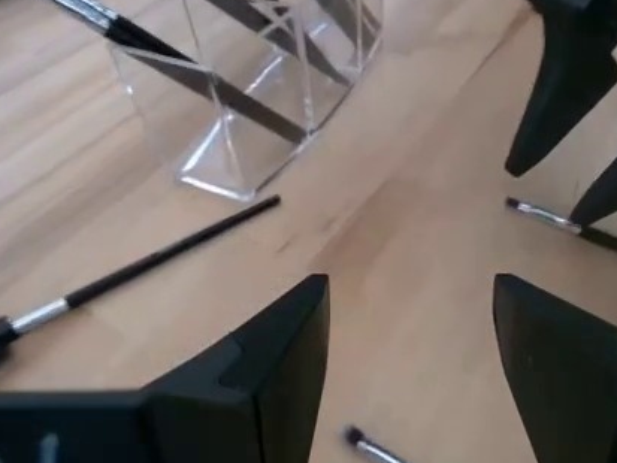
Say how far the tool tip is from the spoolie brush at <97, 293>. Round it. Write numbers in words.
seventeen centimetres
